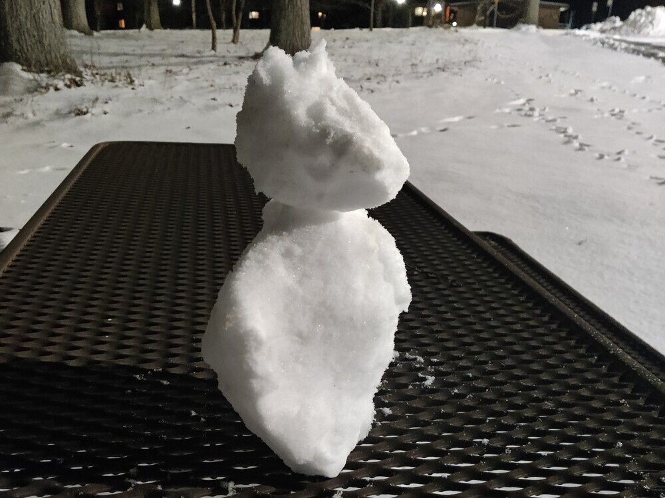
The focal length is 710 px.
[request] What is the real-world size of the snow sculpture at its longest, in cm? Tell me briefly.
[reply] About 33.6 cm.
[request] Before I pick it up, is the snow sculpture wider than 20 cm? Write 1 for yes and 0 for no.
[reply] 0
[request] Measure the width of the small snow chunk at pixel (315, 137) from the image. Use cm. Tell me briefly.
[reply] Approximately 14.2 cm.
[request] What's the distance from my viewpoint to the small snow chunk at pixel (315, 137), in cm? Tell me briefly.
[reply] Depth: 53.7 cm.
